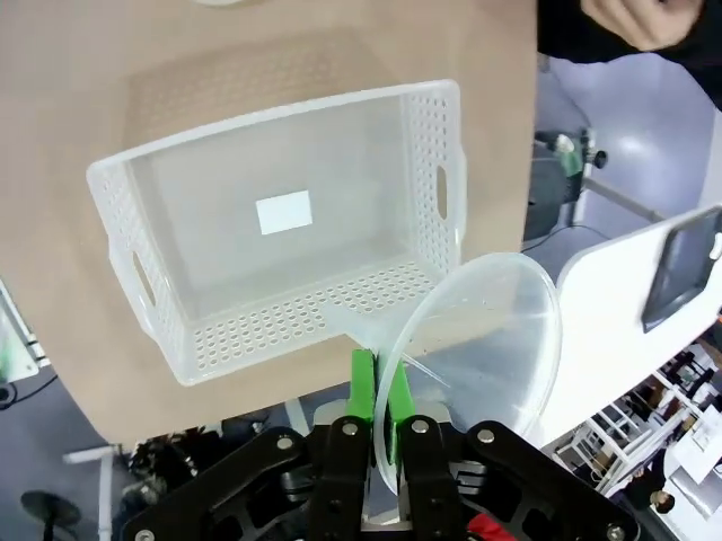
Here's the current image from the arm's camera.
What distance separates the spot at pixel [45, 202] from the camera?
Around 280 millimetres.
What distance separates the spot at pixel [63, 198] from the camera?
Around 287 millimetres.
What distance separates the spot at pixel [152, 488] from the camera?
Around 1428 millimetres.
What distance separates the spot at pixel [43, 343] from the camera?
Around 332 millimetres.
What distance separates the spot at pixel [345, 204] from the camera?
Around 400 millimetres.
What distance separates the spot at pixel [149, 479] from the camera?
Around 1433 millimetres.
